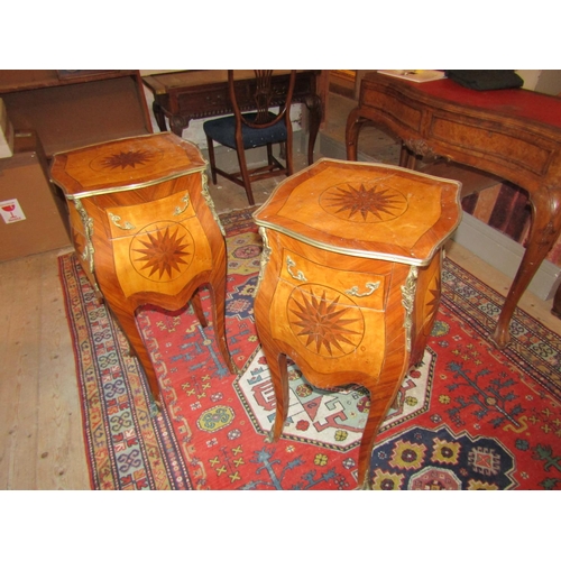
**Compare the chair seat cushion at (248,134) with the marquetry side cabinet at (352,278): which one is closer to the camera?
Options: the chair seat cushion | the marquetry side cabinet**
the marquetry side cabinet

**If you measured the chair seat cushion at (248,134) with a tape, what would you get along its longest side?
Options: 0.44 m | 0.23 m | 0.12 m | 0.85 m**
0.44 m

**What length does the marquetry side cabinet at (352,278) have?
Options: 1.30 m | 0.76 m**
0.76 m

**narrower than 0.7 m, the wooden chair at (254,128)?
Options: No | Yes**
Yes

**What distance is the wooden chair at (254,128) from the camera at?
Options: 4.40 m | 1.04 m | 1.68 m | 2.72 m**
2.72 m

